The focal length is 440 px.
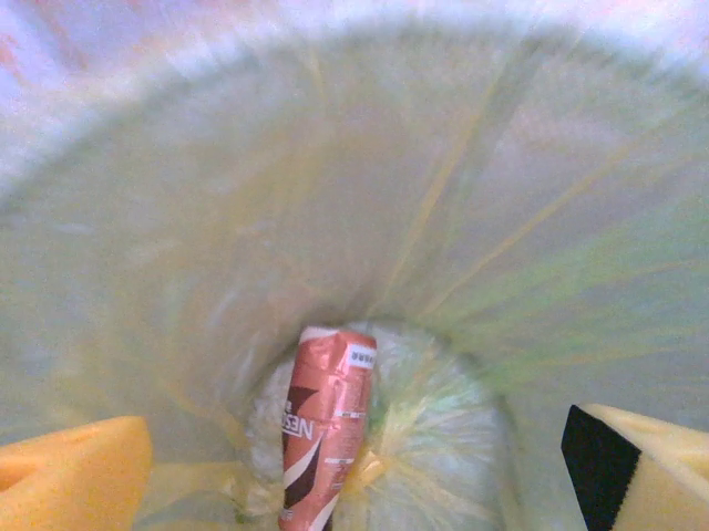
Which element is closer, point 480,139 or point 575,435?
point 575,435

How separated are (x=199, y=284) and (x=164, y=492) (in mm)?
102

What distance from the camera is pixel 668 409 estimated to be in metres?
0.17

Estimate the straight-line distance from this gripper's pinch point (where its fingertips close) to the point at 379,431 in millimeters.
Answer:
247

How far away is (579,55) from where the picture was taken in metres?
0.11

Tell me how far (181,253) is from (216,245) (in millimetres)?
15

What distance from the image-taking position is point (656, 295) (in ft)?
0.51

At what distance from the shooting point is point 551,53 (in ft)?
0.37

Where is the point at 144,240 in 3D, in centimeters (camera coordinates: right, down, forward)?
(-5.8, -0.7, 12.2)

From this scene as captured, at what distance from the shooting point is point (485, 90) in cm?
12.3

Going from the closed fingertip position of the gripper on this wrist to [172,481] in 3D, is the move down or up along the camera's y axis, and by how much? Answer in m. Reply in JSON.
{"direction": "down", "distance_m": 0.064}

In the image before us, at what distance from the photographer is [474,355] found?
1.049 ft

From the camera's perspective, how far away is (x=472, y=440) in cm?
32.7

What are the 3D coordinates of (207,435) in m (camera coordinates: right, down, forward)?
(-0.078, 0.094, 0.240)

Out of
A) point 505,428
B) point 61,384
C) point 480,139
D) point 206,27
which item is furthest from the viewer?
point 505,428

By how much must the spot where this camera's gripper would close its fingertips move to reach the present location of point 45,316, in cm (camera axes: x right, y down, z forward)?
(-7.7, -2.2, 1.5)

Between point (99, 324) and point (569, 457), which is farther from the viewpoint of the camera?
point (99, 324)

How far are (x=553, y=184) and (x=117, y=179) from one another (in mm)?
135

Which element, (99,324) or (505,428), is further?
(505,428)

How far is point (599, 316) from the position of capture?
18.5 cm

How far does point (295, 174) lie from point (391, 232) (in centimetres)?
7.1

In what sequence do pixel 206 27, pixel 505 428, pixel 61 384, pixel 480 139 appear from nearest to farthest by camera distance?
pixel 206 27 < pixel 61 384 < pixel 480 139 < pixel 505 428

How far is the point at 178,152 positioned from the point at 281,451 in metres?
0.27

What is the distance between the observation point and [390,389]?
33.1cm

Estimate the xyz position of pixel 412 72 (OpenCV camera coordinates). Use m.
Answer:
(0.017, -0.053, 0.119)

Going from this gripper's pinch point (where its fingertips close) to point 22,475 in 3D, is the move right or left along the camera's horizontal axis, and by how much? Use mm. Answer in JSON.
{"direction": "left", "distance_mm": 55}

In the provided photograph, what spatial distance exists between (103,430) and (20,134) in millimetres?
63
